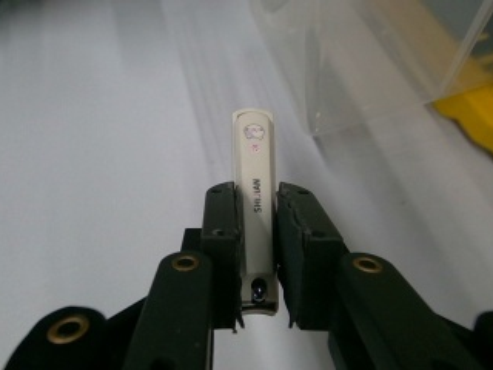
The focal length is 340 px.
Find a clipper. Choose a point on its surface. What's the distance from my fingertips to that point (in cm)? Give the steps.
Where the fingertips would meet: pixel (249, 204), depth ≈ 11.2 cm
Clipper: pixel (253, 148), depth ≈ 9.5 cm
Ahead = object depth - fingertip depth = 9.5 - 11.2 = -1.7 cm
Right of the fingertips ≈ 0.0 cm
Down from the fingertips ≈ -1.7 cm
Distance = √(ahead² + right² + down²) = √((-1.7)² + 0.0² + (-1.7)²) = 2.4 cm
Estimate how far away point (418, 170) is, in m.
0.175
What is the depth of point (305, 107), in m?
0.156
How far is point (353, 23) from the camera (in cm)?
11.3
